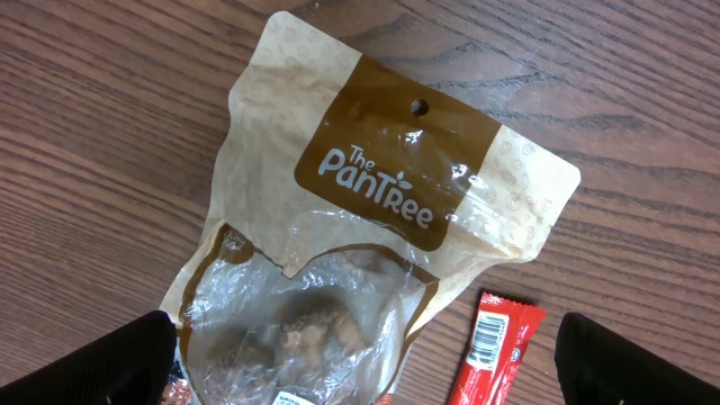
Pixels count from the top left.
Which answer, right or left, is the true side of the gripper where the printed barcode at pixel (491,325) sits in the camera view? Answer in JSON.
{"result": "right"}
Measuring the printed barcode's sideways offset from the gripper along the camera's left-to-right axis, is it negative or positive? Answer in JSON.
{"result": "positive"}
